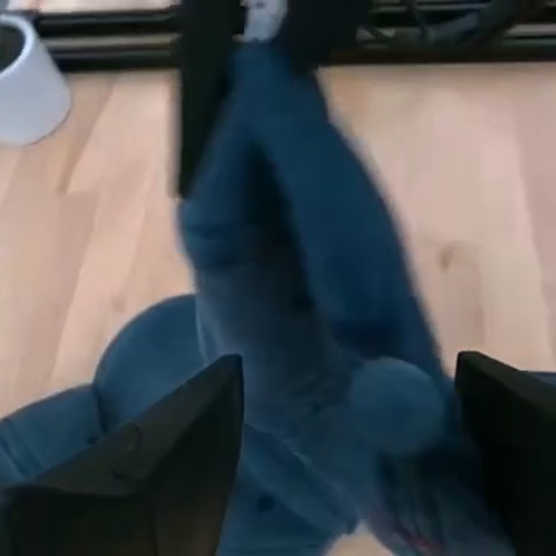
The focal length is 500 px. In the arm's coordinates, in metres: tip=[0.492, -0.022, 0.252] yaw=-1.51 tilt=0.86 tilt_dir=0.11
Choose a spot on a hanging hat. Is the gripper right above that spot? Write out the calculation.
Hanging hat: pixel (294, 294)
Going straight down, the gripper lands at: (343, 370)
Error right in the picture ≈ -0.011 m
Error up in the picture ≈ 0.016 m
Picture right, in the arm's axes = (cos(yaw), sin(yaw)) = (cos(-1.51), sin(-1.51)) = (0.061, -0.998)
Picture up, in the arm's axes = (-sin(yaw), cos(yaw)) = (0.998, 0.061)
Move = error right × picture right + error up × picture up = -0.011 × (0.061, -0.998) + 0.016 × (0.998, 0.061) = (0.015, 0.012) m
Goal = tip + move = (0.492, -0.022) + (0.015, 0.012) = (0.507, -0.010) m
Length of the move = √(0.015² + 0.012²) = 0.019 m
Lined up (within 0.02 m)? 0.019 < 0.02, so yes
